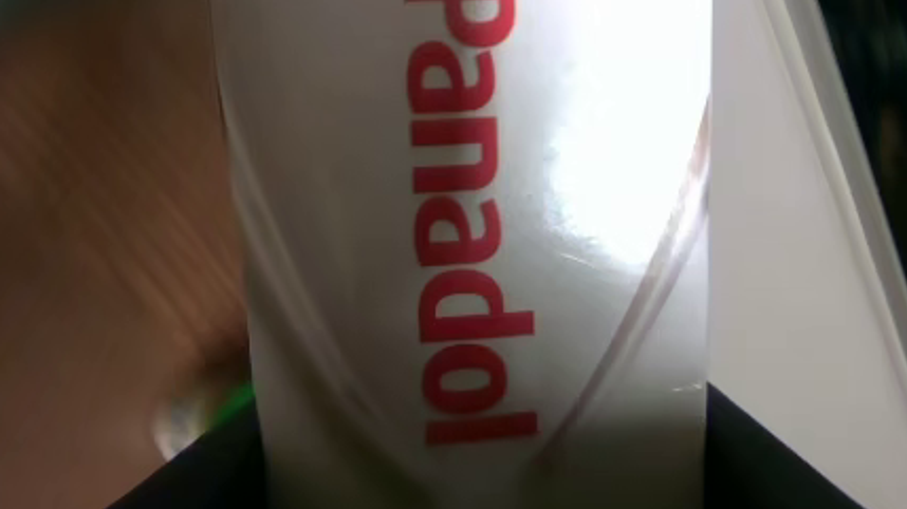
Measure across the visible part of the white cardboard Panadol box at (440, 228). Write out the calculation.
Actual size ~ 4.9 cm
Opposite edges: (245, 235), (706, 220)
Apparent size = sqrt((706 - 245)**2 + (235 - 220)**2) = 461 px
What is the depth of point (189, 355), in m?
0.500
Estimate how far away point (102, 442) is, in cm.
44.7
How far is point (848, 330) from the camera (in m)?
0.727
